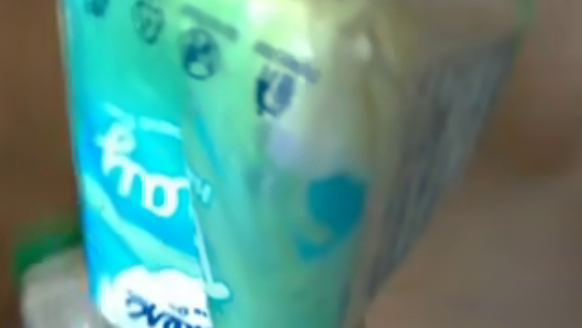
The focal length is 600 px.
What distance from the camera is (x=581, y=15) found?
25.2cm

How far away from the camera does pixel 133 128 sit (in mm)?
98

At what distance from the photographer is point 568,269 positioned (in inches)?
9.93

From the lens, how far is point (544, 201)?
0.844 feet

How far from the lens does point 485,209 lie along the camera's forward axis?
26.9 cm

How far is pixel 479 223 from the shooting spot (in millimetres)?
271

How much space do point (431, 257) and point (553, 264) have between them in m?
0.052

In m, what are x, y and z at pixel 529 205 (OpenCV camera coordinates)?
(0.102, 0.018, 0.260)

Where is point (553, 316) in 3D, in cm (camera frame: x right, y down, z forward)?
(11.0, 6.4, 25.4)

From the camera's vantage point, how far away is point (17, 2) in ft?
1.437

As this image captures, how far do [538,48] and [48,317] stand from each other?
27.6 centimetres

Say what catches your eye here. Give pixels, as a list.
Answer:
- blue-green tissue packet [240,137]

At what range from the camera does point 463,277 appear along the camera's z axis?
273 millimetres

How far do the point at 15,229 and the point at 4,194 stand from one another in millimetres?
29

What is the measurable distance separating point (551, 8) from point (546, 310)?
0.422 feet
